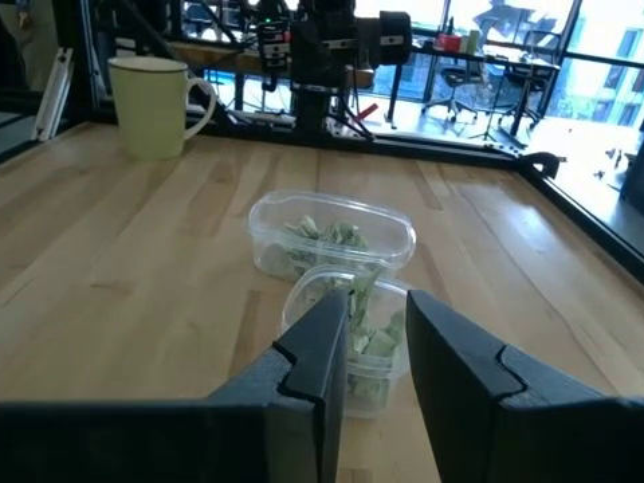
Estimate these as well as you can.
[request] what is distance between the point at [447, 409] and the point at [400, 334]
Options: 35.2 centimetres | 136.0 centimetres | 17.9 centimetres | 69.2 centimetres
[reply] 17.9 centimetres
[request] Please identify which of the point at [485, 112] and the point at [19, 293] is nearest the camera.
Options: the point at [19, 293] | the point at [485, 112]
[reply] the point at [19, 293]
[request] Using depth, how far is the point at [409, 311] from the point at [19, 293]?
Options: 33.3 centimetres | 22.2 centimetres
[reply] 33.3 centimetres
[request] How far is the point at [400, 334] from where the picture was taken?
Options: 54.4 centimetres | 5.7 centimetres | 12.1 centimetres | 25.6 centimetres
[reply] 25.6 centimetres
